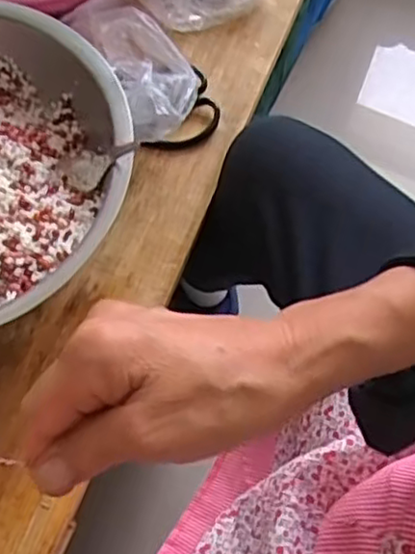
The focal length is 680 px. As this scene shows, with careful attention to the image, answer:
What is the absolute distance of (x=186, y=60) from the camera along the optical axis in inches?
25.61

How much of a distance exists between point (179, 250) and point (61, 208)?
0.367 ft

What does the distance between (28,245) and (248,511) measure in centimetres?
26.2

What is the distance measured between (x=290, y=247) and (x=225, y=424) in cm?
29.6

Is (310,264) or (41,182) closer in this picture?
(310,264)

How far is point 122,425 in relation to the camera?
256 millimetres

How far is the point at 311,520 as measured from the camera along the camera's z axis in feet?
1.43

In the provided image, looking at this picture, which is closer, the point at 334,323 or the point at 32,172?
the point at 334,323

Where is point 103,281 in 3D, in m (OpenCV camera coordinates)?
(-0.092, 0.004, 0.598)

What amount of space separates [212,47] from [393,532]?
50.4cm

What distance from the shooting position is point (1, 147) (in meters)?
0.59

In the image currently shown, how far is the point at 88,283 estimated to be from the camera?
597 millimetres

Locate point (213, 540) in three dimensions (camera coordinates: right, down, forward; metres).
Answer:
(0.004, 0.183, 0.475)

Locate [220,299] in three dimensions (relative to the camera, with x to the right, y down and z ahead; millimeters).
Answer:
(18, 32, 974)

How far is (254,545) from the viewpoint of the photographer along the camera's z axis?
1.470 feet

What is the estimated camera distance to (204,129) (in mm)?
653

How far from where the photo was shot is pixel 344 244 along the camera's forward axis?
21.15 inches

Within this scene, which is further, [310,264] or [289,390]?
[310,264]

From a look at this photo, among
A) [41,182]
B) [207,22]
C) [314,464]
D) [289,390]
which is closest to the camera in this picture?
[289,390]

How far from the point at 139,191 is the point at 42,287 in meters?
0.15

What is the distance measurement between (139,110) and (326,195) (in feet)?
0.60

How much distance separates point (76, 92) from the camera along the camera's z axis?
24.15 inches

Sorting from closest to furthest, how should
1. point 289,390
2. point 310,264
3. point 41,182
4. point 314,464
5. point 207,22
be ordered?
point 289,390 < point 314,464 < point 310,264 < point 41,182 < point 207,22
